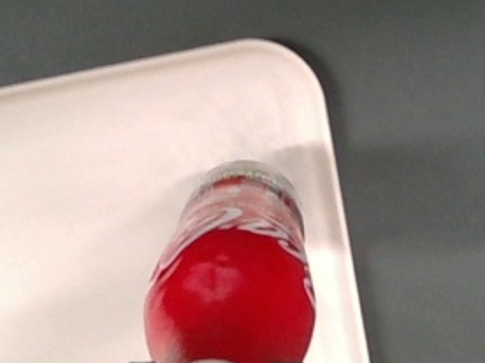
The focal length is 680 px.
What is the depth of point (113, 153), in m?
0.346
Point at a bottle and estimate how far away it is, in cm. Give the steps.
Location: (231, 297)
Edge pixels: (147, 346), (305, 349)
Size in pixels = √((305 - 147)² + (349 - 346)²) = 158 px
Real size ≈ 4.0 cm
Distance from the camera = focal length · real size / size in pixels = 680 · 4.0 / 158 = 17.2 cm
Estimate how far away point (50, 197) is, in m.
0.354
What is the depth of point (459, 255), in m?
0.343
